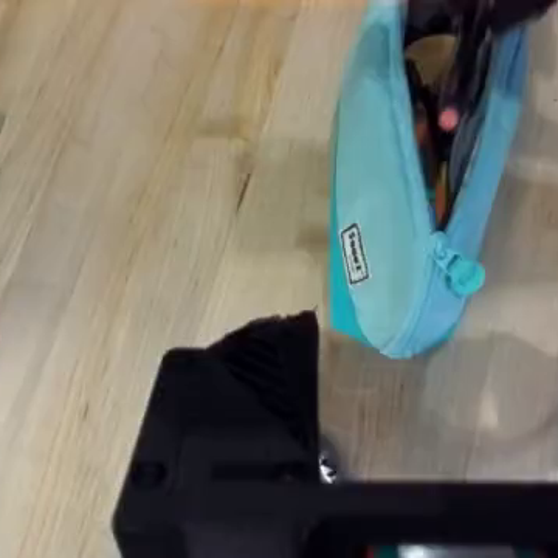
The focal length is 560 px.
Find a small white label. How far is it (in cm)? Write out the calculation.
Position in the image: (357, 265)
Opposite edges: (348, 226), (359, 281)
Span in the image = √((359 - 348)² + (281 - 226)²) = 56 px
Actual span ≈ 3.2 cm
Depth = focal length · actual span / span in the image = 560 · 3.2 / 56 = 32.0 cm
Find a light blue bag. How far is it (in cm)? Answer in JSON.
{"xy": [408, 273], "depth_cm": 28.2}
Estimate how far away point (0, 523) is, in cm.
34.9
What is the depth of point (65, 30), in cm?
42.2
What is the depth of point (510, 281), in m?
0.357
